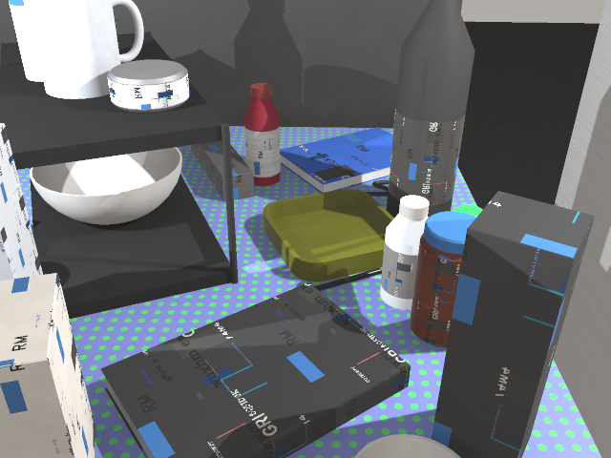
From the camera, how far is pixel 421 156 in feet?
2.495

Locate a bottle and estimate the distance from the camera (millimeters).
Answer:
(263,136), 885 millimeters

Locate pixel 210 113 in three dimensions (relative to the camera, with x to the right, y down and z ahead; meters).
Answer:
(-0.100, -0.123, 0.641)

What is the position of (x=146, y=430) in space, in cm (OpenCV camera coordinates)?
(-12.8, 16.3, 48.9)

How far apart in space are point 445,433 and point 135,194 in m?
0.449

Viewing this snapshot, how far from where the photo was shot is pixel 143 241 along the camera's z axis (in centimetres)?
75.5

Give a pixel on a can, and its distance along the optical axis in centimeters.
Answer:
(148,85), 62.3 centimeters

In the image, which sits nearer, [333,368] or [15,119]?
[333,368]

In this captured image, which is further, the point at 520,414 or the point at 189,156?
the point at 189,156

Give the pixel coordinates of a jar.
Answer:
(438, 276)

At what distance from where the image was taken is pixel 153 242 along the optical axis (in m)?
0.753

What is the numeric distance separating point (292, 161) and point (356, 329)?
426 mm

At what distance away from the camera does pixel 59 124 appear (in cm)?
60.8

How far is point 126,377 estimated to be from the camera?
540 mm

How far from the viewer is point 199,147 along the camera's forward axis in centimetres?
97.2

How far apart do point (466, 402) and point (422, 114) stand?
38.7 centimetres

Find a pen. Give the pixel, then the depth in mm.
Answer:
[348, 279], 708 mm

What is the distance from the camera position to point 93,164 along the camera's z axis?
86.6cm

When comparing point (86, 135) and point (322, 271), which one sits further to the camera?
point (322, 271)

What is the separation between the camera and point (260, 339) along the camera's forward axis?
586mm

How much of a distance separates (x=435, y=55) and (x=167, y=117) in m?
0.312
